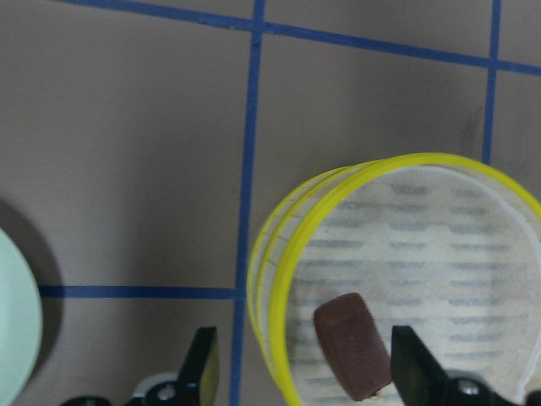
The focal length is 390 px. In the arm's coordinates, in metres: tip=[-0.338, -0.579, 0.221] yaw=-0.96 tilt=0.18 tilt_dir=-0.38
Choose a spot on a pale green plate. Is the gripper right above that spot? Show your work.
Pale green plate: at (21, 320)
Going straight down, the gripper lands at: (260, 274)
Offset right in the picture ≈ -0.205 m
Offset up in the picture ≈ -0.044 m
Picture right, in the arm's axes = (cos(yaw), sin(yaw)) = (cos(-0.96), sin(-0.96)) = (0.574, -0.819)
Picture up, in the arm's axes = (-sin(yaw), cos(yaw)) = (0.819, 0.574)
Move = offset right × picture right + offset up × picture up = -0.205 × (0.574, -0.819) + (-0.044) × (0.819, 0.574) = (-0.154, 0.143) m
New position = tip + move = (-0.338, -0.579) + (-0.154, 0.143) = (-0.492, -0.436) m
Length of the move = √((-0.154)² + 0.143²) = 0.210 m
Lined up (within 0.02 m)? 0.210 ≥ 0.02, so no
